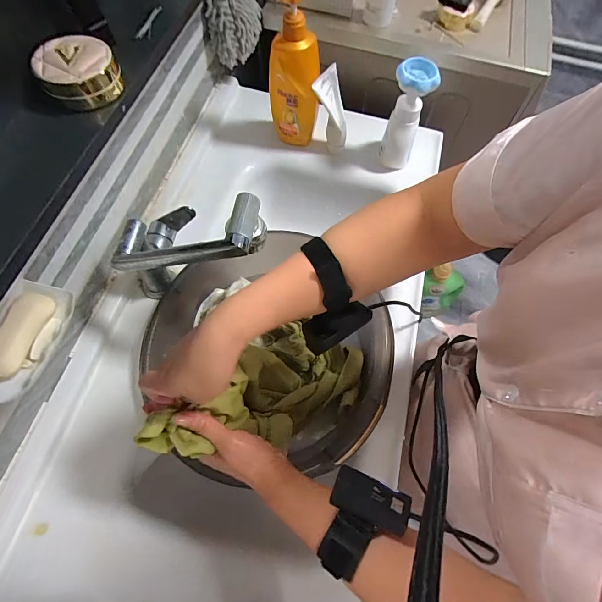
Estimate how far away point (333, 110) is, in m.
0.68
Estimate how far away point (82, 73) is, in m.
0.34
